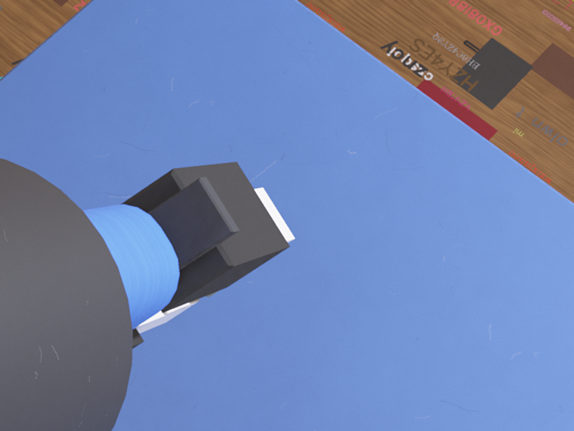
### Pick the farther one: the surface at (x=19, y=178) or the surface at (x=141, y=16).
surface at (x=141, y=16)

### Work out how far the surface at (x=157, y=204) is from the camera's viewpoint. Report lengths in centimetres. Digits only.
37.5

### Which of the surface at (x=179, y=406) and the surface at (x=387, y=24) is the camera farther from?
surface at (x=387, y=24)

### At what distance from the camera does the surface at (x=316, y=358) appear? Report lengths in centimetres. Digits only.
61.9

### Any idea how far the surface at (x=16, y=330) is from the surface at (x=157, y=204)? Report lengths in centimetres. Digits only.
12.6

